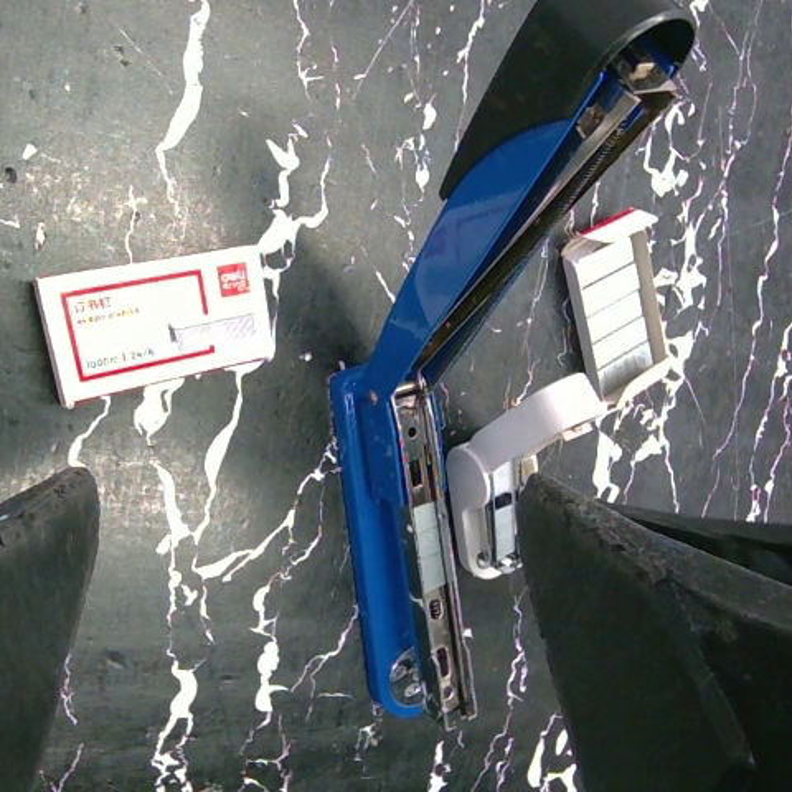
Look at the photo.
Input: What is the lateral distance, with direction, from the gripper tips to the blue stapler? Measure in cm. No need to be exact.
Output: right: 6 centimetres
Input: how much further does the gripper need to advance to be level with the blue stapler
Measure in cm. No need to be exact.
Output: approximately 6 centimetres
